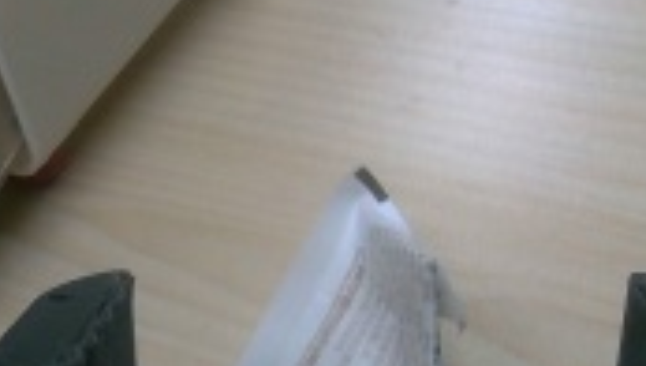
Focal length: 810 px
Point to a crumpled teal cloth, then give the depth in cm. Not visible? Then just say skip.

skip

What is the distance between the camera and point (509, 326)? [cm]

17.2

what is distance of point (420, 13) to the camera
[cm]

25.5

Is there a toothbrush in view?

No.

